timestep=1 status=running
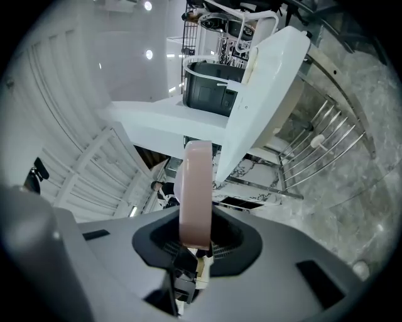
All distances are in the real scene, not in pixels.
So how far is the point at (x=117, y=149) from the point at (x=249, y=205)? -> about 2875 millimeters
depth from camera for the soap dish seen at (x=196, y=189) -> about 83 millimeters
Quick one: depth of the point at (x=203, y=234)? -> about 72 millimeters
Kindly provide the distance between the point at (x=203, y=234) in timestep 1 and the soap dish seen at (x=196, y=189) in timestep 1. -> about 42 millimeters
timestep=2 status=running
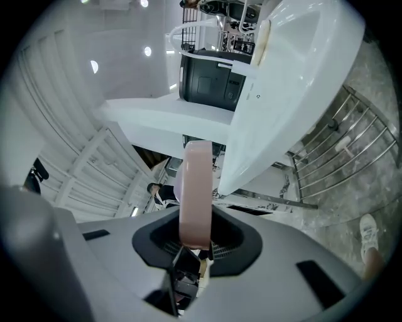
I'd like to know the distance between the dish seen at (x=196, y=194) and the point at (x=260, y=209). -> about 903 millimeters
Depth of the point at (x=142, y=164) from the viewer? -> about 2714 millimeters
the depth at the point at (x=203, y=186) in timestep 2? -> about 82 millimeters
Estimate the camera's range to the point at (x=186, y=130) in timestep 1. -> about 947 millimeters
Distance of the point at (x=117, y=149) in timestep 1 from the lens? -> about 1885 millimeters
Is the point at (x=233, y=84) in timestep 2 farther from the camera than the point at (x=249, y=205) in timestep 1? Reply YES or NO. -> NO
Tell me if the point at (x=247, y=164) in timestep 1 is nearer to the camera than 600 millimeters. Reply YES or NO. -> NO
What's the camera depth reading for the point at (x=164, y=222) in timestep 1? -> about 69 millimeters
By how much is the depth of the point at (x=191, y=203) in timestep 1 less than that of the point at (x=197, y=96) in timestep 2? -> 738 millimeters
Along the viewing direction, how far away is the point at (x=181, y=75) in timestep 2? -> about 655 millimeters
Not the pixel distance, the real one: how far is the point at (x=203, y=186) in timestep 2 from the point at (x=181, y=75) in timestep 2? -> about 973 millimeters
